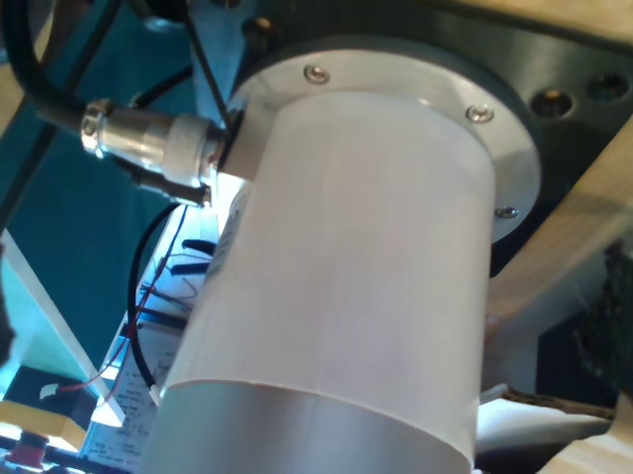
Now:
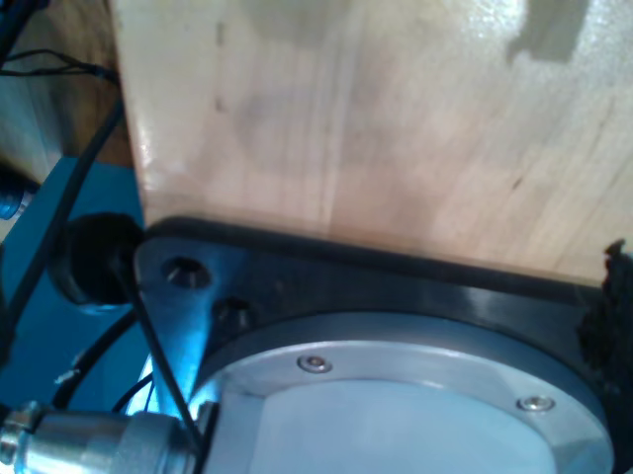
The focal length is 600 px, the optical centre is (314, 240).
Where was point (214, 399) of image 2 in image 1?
[240, 107]
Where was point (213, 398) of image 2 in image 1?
[240, 106]
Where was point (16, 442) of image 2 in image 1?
[96, 121]
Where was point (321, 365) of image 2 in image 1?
[322, 77]
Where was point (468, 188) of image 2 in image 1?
out of view
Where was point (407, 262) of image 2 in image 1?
out of view
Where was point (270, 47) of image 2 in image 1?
out of view
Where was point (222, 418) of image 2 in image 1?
[245, 121]
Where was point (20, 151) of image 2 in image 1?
out of view
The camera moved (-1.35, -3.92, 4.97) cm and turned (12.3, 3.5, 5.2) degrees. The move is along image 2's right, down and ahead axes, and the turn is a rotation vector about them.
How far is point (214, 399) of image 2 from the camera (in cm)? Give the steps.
Same point in image 1: (240, 107)
Lens distortion: small
With the camera's turn undone = (240, 107) rotated by (-12.3, -3.5, -5.2) degrees = (199, 246)
Shift in y = 246 − 399 = -153 px
Pixels from centre = 246 − 240 = 6 px
Depth = (focal length × move down − pixels from centre × move ahead) ÷ shift = (600 × (-3.92) − 6 × 4.97) ÷ (-153) = (-2352 − 29.82) ÷ (-153) = -2381.82 ÷ (-153) = 15.6 cm
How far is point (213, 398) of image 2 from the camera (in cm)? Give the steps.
Same point in image 1: (240, 106)
Lens distortion: small
With the camera's turn undone = (240, 106) rotated by (-12.3, -3.5, -5.2) degrees = (199, 245)
Shift in y = 245 − 398 = -153 px
Pixels from centre = 245 − 240 = 5 px
Depth = (focal length × move down − pixels from centre × move ahead) ÷ shift = (600 × (-3.92) − 5 × 4.97) ÷ (-153) = (-2352 − 24.85) ÷ (-153) = -2376.85 ÷ (-153) = 15.5 cm
